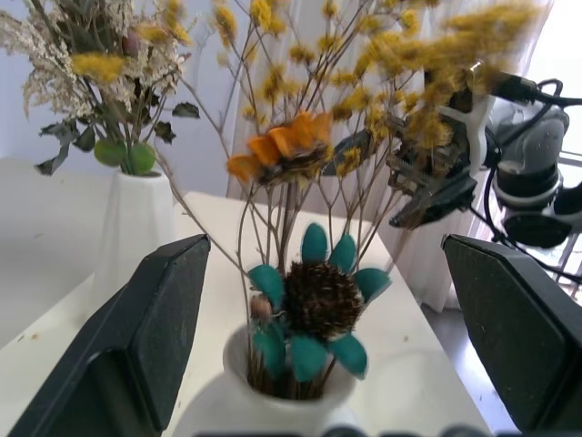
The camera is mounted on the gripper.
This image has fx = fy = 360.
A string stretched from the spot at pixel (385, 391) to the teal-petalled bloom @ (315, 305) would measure 23.7 centimeters.
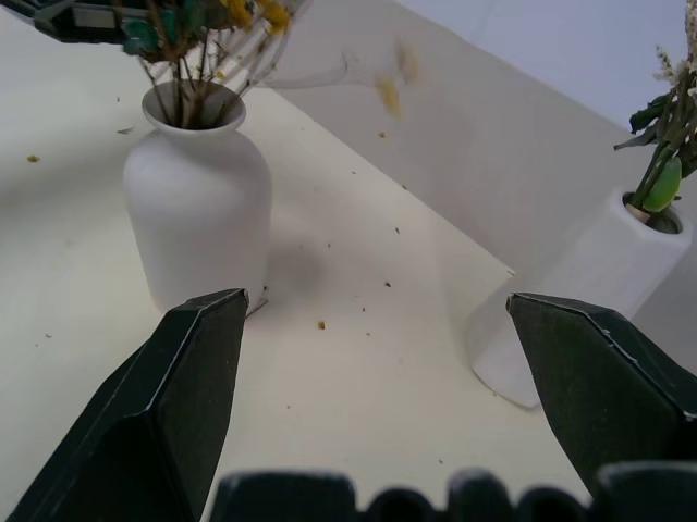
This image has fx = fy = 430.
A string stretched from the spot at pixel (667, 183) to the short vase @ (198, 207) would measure 21.8 centimeters.
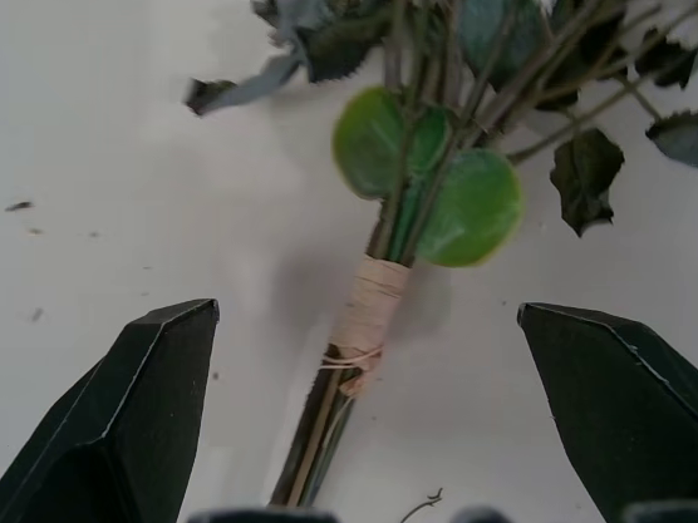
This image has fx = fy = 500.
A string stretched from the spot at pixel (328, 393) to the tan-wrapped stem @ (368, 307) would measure 2.4 centimeters.
